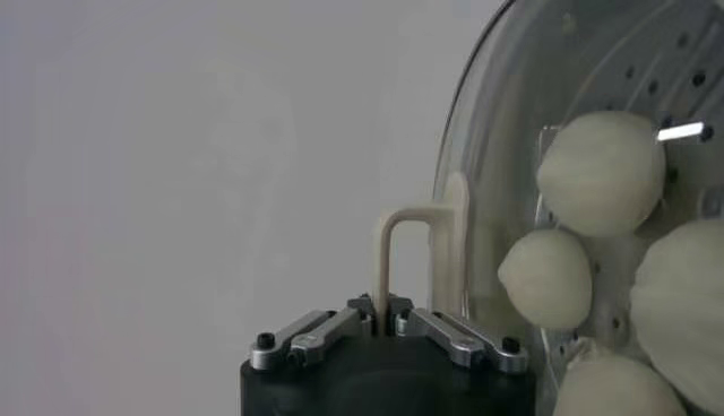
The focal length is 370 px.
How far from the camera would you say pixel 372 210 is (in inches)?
19.51

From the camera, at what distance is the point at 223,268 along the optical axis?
0.494 metres

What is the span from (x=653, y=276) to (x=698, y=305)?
2.1cm

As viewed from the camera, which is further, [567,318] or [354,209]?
[354,209]

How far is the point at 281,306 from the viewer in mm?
492

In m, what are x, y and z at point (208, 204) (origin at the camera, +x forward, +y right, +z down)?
(0.496, -0.207, -0.008)

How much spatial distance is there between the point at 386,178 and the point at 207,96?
26.4cm

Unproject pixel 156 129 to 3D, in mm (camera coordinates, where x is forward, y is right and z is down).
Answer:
(498, -279, -108)

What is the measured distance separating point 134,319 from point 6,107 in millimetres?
334

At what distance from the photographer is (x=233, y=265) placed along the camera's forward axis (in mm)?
494

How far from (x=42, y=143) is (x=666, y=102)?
66.8 cm

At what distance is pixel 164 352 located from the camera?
1.603ft

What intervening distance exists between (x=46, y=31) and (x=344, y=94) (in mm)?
412

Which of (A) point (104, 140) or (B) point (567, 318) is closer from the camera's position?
(B) point (567, 318)

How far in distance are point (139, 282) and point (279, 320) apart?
0.195 m

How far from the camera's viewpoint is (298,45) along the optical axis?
49.7 centimetres

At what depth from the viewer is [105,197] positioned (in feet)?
1.629

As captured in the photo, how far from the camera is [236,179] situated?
49.6cm

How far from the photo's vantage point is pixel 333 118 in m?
0.496

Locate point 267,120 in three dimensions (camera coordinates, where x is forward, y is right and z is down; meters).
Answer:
(0.497, -0.129, -0.119)
